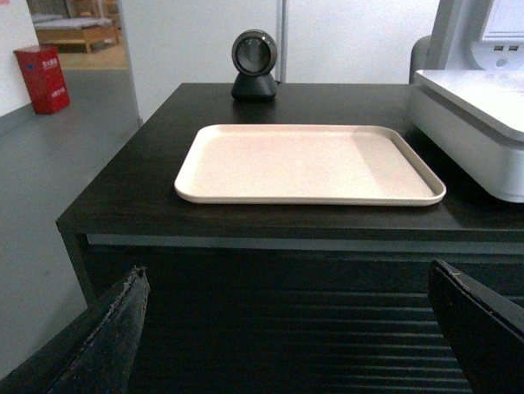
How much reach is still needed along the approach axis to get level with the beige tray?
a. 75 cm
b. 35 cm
b. 35 cm
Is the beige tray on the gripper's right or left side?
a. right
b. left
a. right
